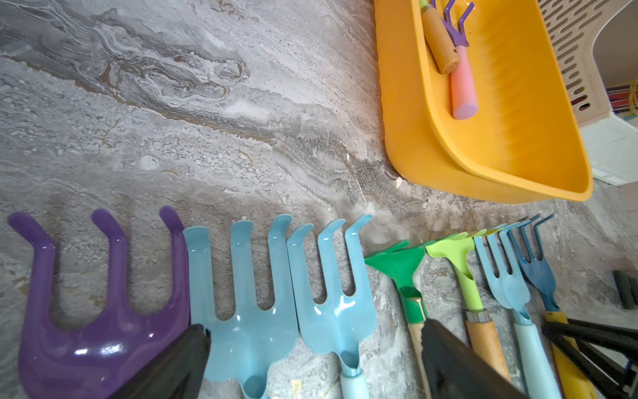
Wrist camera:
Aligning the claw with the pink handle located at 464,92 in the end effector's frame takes 0.180 m to the right and 0.079 m up.
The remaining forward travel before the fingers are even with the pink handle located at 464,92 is 0.233 m.
